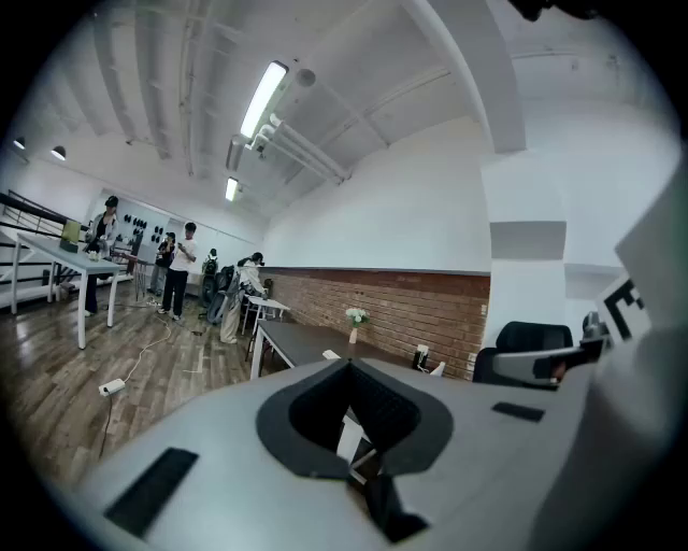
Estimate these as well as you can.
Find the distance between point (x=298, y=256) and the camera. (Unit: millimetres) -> The depth is 2574 mm.
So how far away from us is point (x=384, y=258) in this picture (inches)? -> The camera is 52.8 in from point (x=384, y=258).
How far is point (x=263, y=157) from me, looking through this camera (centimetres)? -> Depth: 191.9 cm.
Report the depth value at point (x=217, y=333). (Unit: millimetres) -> It's 2286 mm away.
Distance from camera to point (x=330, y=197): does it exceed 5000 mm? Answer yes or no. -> No.
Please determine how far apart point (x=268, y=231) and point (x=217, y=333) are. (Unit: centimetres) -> I get 347.9 cm.
